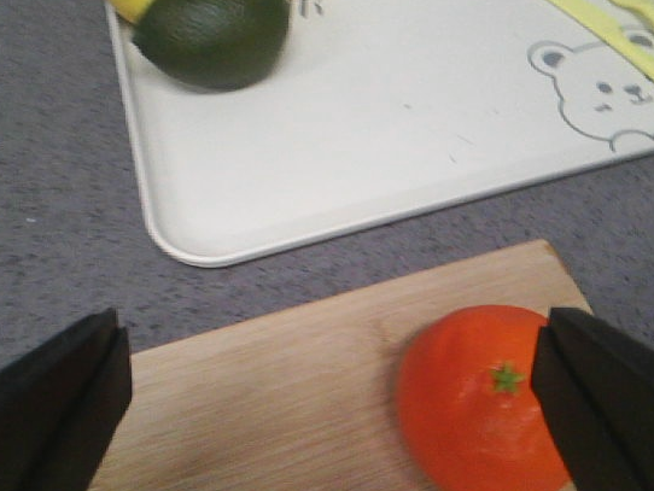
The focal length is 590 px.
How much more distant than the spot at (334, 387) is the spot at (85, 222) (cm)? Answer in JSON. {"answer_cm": 5.4}
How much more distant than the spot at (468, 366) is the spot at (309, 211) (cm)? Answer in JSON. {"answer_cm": 10.2}
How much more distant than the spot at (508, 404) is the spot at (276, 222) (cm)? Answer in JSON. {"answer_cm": 10.7}
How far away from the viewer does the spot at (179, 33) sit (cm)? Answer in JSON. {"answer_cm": 31.2}
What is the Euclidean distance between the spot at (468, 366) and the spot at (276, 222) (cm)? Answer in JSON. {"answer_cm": 13.5}
